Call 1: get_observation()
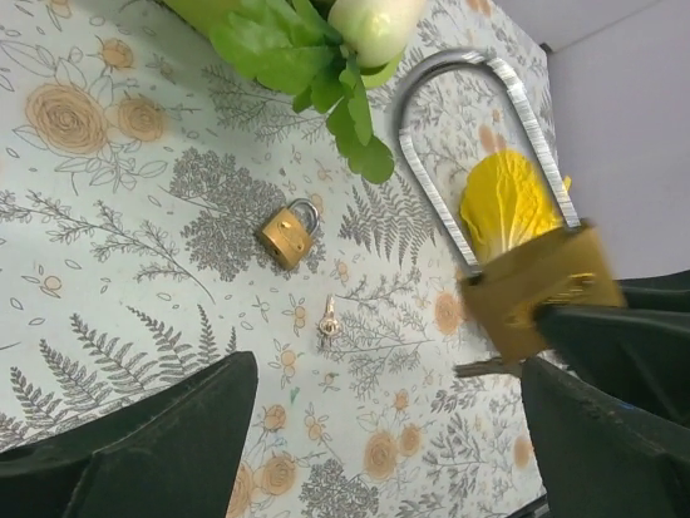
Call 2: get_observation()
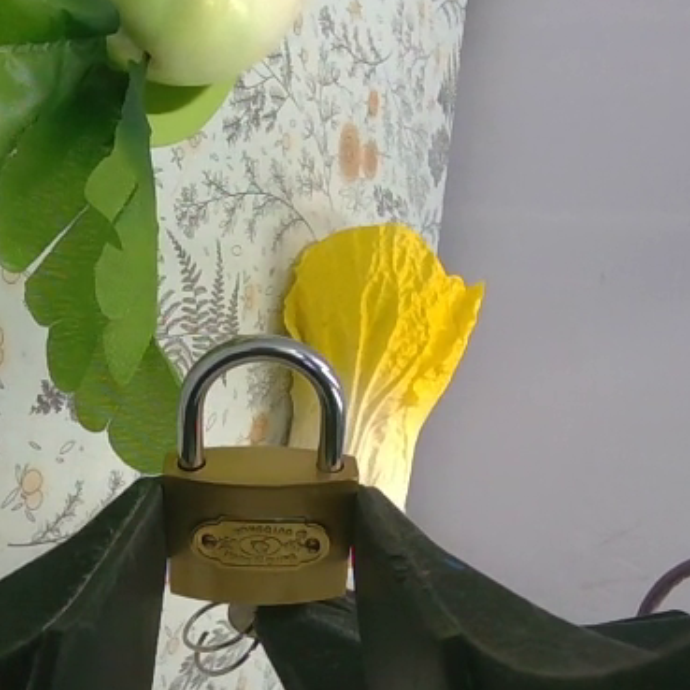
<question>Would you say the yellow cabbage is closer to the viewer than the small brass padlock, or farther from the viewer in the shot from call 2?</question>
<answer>farther</answer>
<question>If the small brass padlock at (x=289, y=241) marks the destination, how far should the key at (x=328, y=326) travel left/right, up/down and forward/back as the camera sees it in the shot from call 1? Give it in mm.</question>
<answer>24 to the left, 64 up, 32 back</answer>
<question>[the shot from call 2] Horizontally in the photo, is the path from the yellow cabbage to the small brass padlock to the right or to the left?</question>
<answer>left</answer>
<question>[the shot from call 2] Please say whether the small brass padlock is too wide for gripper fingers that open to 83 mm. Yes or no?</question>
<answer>no</answer>
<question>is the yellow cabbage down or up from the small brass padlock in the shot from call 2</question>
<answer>up</answer>
